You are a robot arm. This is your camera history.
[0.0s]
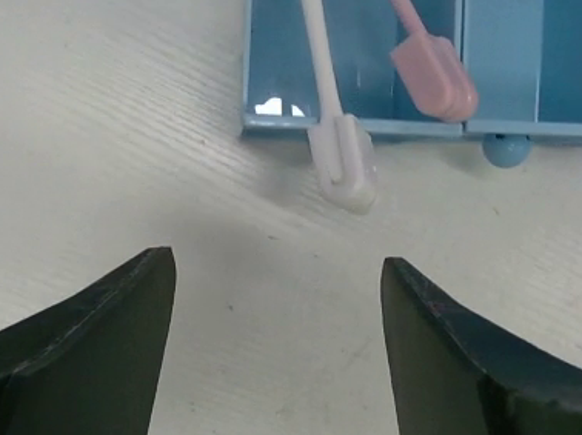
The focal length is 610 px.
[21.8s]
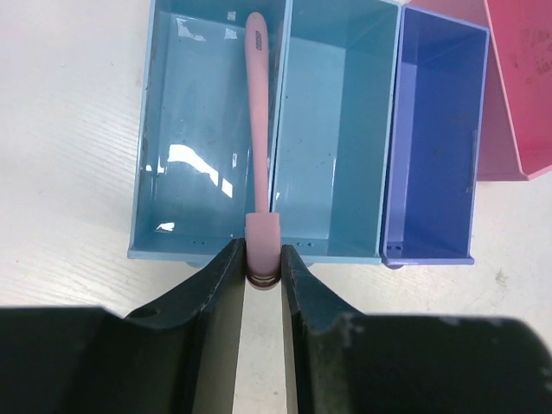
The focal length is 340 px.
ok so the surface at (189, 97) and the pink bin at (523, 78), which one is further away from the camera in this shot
pink bin at (523, 78)
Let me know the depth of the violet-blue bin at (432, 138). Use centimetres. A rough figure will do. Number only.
28
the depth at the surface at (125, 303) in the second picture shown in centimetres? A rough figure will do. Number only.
25
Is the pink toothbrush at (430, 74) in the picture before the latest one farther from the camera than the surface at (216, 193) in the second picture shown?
No
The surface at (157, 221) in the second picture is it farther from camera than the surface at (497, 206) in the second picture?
No
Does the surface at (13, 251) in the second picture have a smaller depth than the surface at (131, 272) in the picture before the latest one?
No
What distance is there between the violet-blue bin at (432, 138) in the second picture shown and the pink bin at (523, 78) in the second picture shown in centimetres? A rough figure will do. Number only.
10
